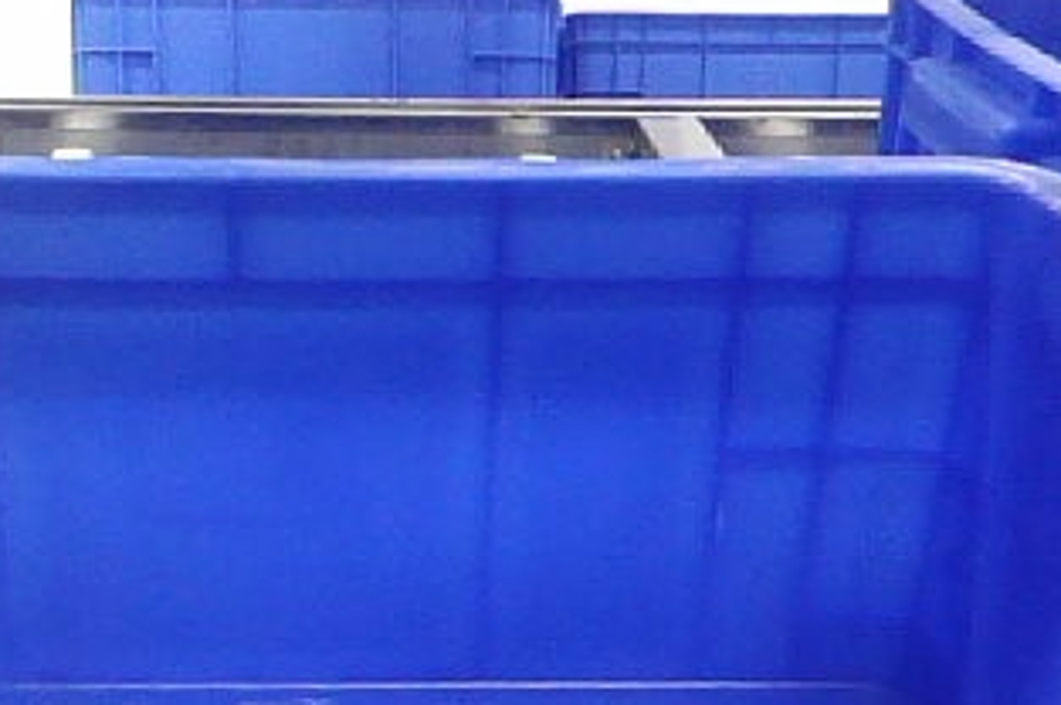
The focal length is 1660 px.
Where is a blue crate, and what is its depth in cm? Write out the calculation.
Location: (171, 25)
Endpoints: (71, 22), (556, 30)
Apparent size = sqrt((556 - 71)^2 + (30 - 22)^2) = 485 px
Physical size ≈ 36.7 cm
Depth = focal length * physical size / apparent size = 1660 * 36.7 / 485 = 125.6 cm
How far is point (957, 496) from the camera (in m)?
0.442
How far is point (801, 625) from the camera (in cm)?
47.1
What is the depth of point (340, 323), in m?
0.431
